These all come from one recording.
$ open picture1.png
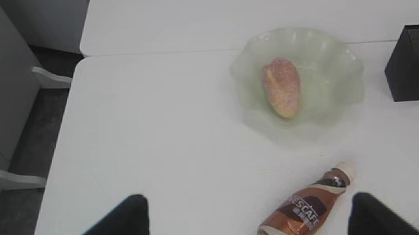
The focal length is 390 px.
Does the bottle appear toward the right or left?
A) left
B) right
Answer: B) right
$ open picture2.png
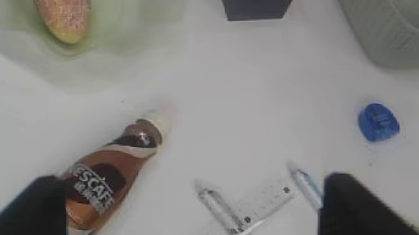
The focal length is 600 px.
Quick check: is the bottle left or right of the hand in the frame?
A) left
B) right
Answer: A) left
